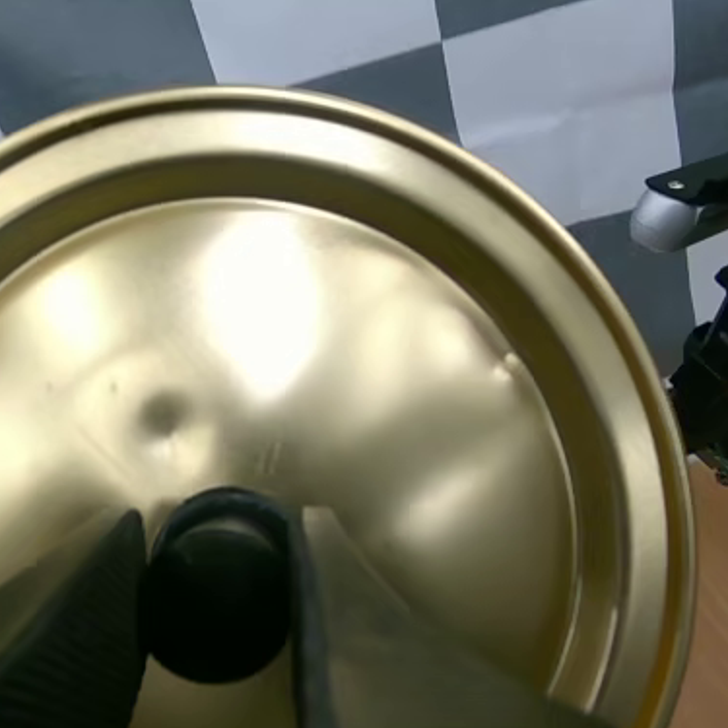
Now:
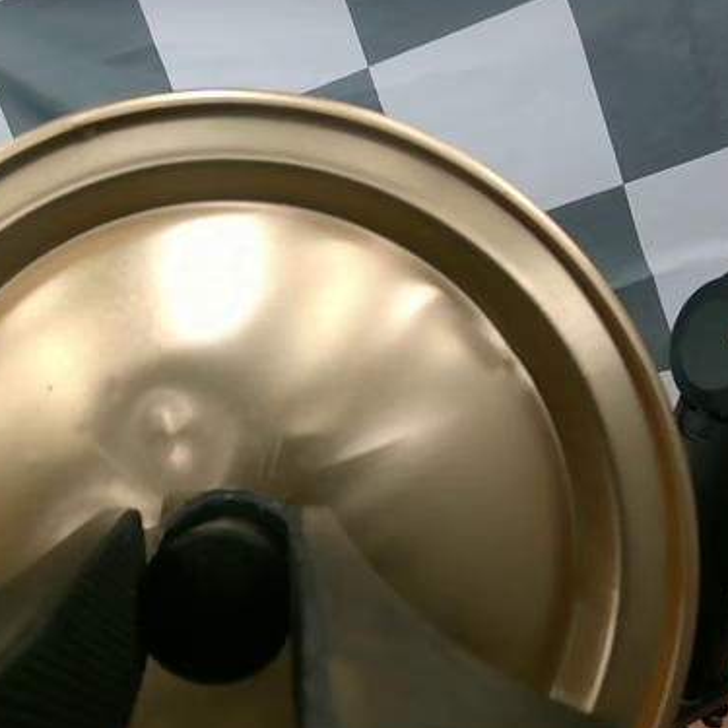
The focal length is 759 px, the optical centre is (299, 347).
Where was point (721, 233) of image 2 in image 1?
[537, 107]
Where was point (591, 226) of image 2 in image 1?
[402, 86]
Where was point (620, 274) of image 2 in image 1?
hidden
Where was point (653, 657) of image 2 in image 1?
moved
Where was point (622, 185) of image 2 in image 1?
[440, 42]
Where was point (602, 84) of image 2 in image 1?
out of view
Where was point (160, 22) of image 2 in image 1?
out of view
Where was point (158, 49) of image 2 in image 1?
out of view
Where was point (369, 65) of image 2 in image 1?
out of view
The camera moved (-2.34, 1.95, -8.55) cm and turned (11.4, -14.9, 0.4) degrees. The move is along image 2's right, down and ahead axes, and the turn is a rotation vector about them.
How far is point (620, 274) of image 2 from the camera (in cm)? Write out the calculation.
In image 1: hidden, so can't triangulate
Depth by eye ≈ 61.0 cm
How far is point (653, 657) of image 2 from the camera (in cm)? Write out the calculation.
In image 1: it moved, so can't triangulate
Depth by eye ≈ 13.9 cm
